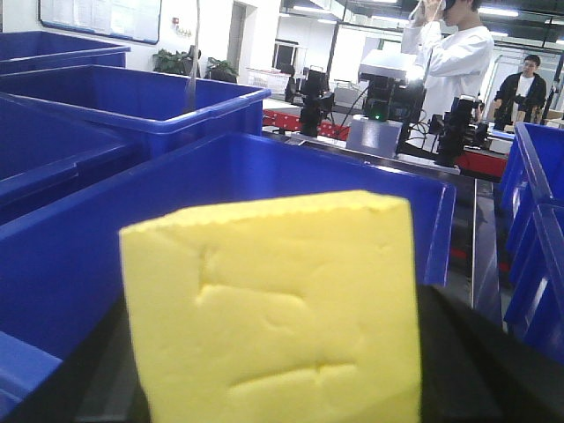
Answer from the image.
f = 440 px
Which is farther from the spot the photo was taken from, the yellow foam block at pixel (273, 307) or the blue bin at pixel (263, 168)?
It would be the blue bin.
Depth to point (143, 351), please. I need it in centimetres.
Looks like 7.7 cm.
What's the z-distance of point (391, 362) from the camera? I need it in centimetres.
I'd estimate 8.2 cm.
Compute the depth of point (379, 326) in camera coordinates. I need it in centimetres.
Point (379, 326) sits about 8.1 cm away.
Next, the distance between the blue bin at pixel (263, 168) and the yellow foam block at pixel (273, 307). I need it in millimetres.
Roughly 632 mm.
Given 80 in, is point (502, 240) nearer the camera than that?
Yep
